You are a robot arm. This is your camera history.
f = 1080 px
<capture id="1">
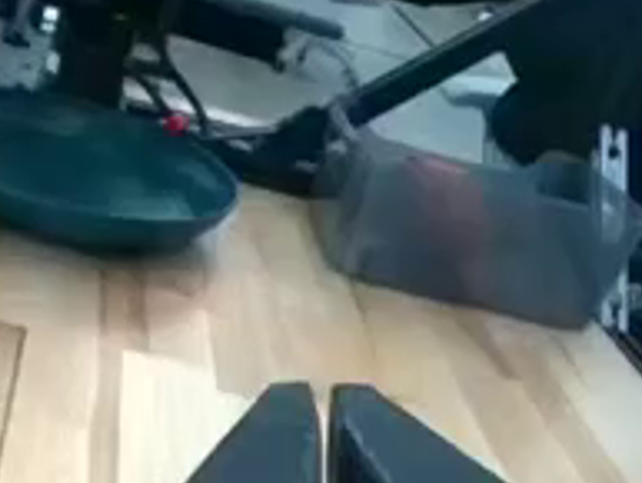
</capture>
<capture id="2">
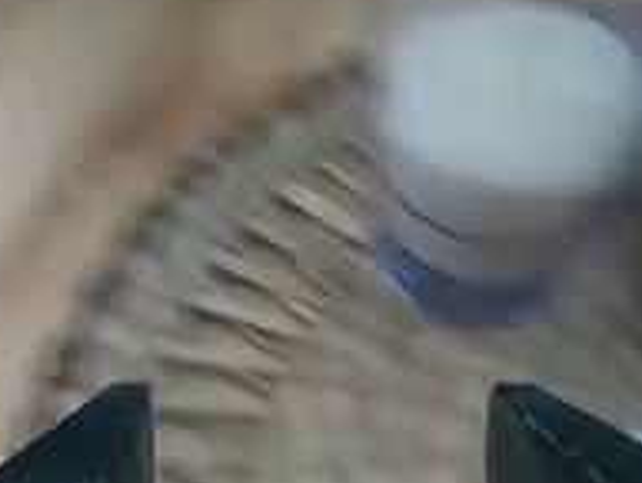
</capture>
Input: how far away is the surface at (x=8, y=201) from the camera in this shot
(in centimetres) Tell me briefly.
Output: In this image, the depth of the surface at (x=8, y=201) is roughly 32.4 cm.
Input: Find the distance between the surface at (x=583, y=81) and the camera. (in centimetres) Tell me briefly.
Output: The range from the camera to the surface at (x=583, y=81) is 22.0 cm.
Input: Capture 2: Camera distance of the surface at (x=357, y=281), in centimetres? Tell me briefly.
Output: The depth of the surface at (x=357, y=281) is 31.1 cm.
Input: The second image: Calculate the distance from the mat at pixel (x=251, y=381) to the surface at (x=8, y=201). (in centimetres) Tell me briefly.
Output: The straight-line distance between the mat at pixel (x=251, y=381) and the surface at (x=8, y=201) is 9.7 cm.
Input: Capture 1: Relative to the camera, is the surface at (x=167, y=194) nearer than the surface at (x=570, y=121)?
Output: yes
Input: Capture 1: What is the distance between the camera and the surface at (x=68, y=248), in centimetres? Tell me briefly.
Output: From the lens, the surface at (x=68, y=248) is about 56.9 cm away.
